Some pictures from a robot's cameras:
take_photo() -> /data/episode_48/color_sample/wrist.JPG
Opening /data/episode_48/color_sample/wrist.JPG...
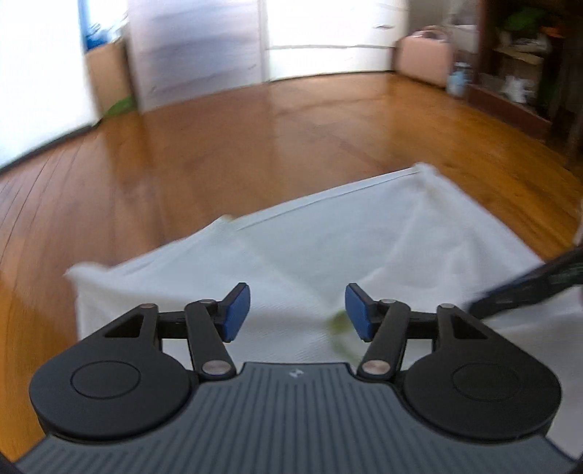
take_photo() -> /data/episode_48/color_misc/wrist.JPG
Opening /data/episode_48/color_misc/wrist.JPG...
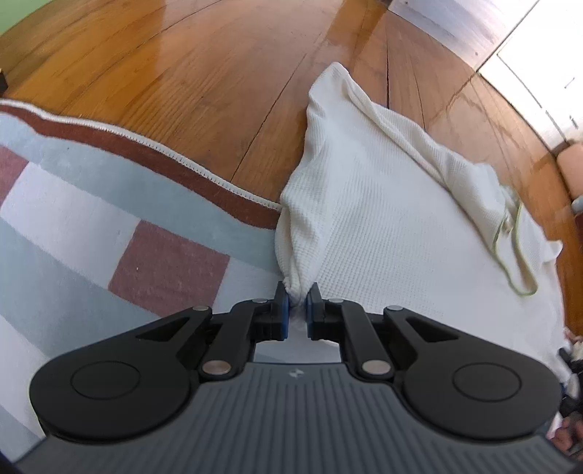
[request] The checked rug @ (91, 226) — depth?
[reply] Estimated at 0.137 metres.
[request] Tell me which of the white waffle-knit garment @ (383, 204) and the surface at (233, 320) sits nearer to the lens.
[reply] The surface at (233, 320) sits closer.
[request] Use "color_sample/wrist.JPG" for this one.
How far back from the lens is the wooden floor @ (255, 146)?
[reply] 0.428 metres.
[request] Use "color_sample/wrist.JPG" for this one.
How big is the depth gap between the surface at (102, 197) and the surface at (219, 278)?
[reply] Around 0.114 metres, I think.
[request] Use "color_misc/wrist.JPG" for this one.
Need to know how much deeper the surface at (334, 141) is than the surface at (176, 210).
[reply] Approximately 0.054 metres.
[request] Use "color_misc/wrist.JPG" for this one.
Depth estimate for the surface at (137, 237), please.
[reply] It's roughly 0.147 metres from the lens.
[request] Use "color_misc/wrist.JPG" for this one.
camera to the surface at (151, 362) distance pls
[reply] The depth is 0.062 metres.
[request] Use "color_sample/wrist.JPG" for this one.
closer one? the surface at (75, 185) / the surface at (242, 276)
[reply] It's the surface at (242, 276).
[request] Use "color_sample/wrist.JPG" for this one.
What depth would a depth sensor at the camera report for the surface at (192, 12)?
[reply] Close to 0.550 metres.
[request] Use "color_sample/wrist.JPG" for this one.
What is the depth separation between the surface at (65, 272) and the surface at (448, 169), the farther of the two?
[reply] Just about 0.146 metres.
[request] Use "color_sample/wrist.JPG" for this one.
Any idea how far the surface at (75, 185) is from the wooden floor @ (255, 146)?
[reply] About 0.352 metres apart.
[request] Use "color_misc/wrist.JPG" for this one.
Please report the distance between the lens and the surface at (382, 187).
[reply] About 0.222 metres from the camera.
